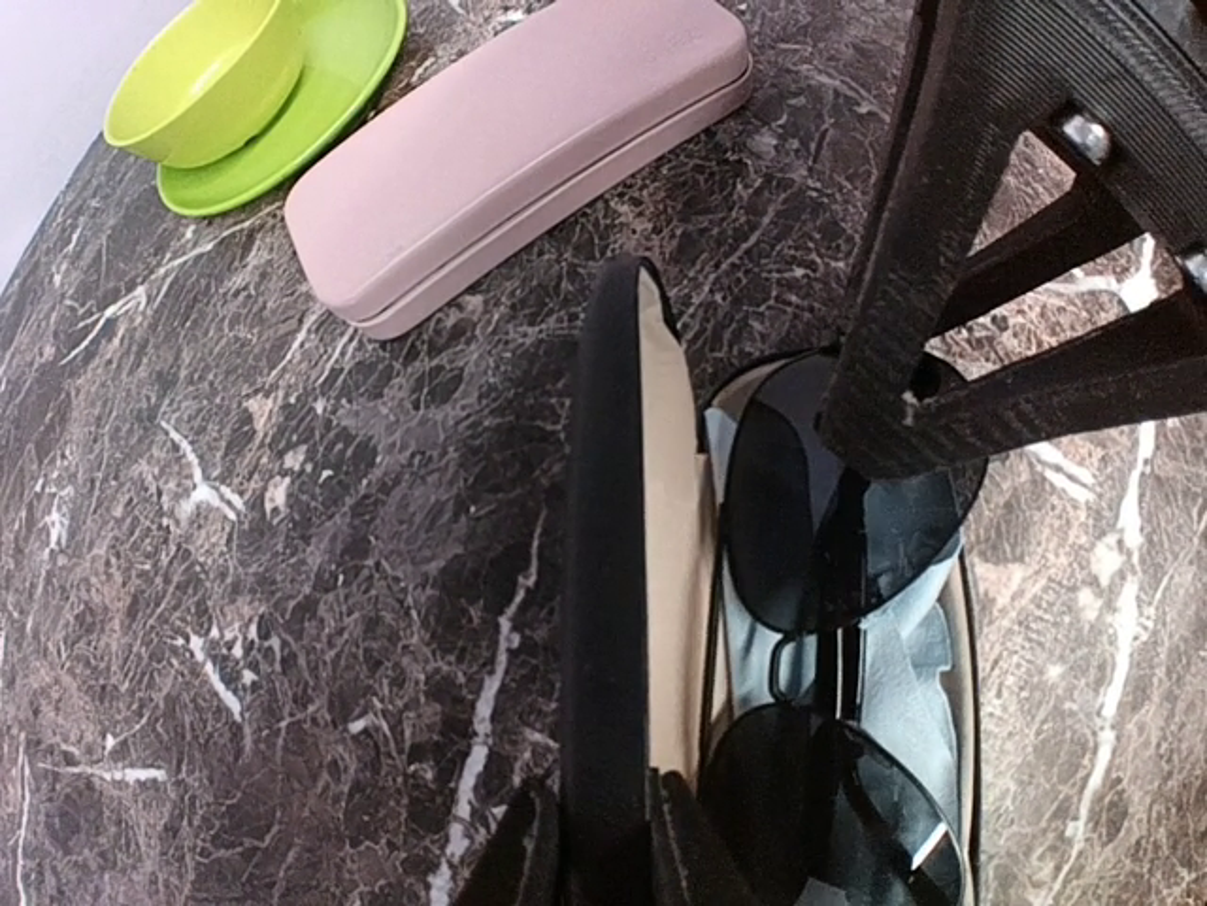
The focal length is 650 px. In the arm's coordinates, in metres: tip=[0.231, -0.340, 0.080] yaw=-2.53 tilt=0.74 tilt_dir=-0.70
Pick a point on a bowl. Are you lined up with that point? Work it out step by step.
Bowl: at (198, 108)
Going straight down, the gripper lands at: (664, 738)
Error right in the picture ≈ -0.168 m
Error up in the picture ≈ 0.225 m
Picture right, in the arm's axes = (cos(yaw), sin(yaw)) = (cos(-2.53), sin(-2.53)) = (-0.819, -0.574)
Picture up, in the arm's axes = (-sin(yaw), cos(yaw)) = (0.574, -0.819)
Move = error right × picture right + error up × picture up = -0.168 × (-0.819, -0.574) + 0.225 × (0.574, -0.819) = (0.267, -0.088) m
New position = tip + move = (0.231, -0.340) + (0.267, -0.088) = (0.498, -0.428) m
Distance to move = √(0.267² + (-0.088)²) = 0.281 m
Lined up (within 0.02 m)? 0.281 ≥ 0.02, so no
